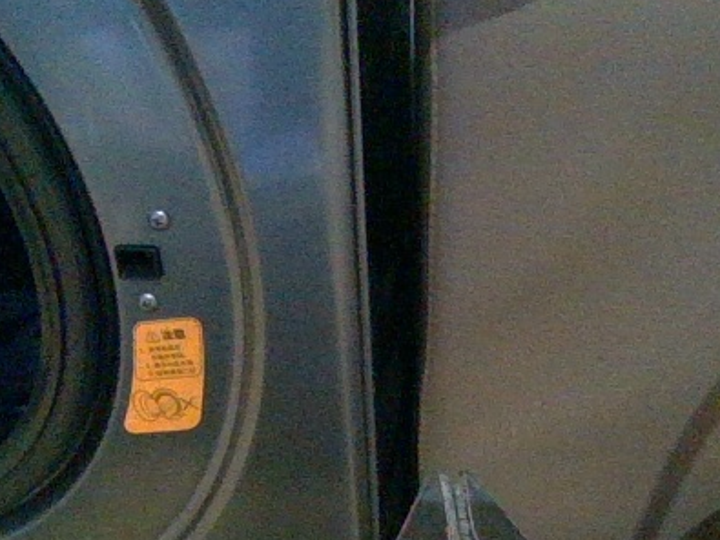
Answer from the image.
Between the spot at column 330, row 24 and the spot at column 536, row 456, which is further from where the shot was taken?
The spot at column 536, row 456 is more distant.
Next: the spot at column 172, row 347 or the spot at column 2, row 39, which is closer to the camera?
Should be the spot at column 2, row 39.
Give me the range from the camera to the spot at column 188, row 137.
It's roughly 26.6 centimeters from the lens.
